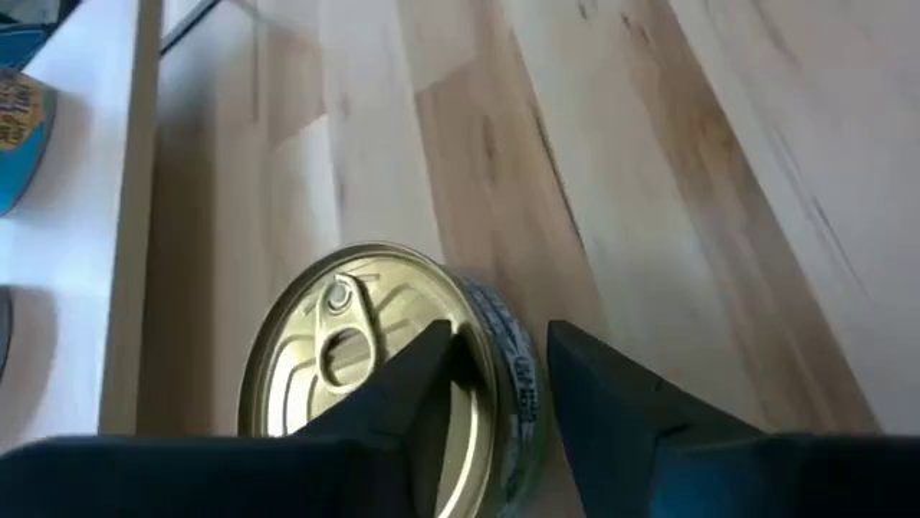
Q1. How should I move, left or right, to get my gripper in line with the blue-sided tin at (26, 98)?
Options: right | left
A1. left

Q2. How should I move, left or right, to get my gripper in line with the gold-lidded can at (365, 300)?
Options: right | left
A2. left

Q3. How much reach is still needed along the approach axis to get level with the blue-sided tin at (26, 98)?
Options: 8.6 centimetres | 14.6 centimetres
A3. 14.6 centimetres

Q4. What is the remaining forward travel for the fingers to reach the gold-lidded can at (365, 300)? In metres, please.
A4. 0.007 metres

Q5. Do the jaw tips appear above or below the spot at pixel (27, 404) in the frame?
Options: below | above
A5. above

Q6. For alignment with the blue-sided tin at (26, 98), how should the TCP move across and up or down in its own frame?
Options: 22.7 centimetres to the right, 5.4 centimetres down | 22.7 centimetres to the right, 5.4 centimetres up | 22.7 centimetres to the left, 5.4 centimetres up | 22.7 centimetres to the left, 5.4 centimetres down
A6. 22.7 centimetres to the left, 5.4 centimetres up

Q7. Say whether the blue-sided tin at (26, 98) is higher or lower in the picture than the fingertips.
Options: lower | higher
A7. higher

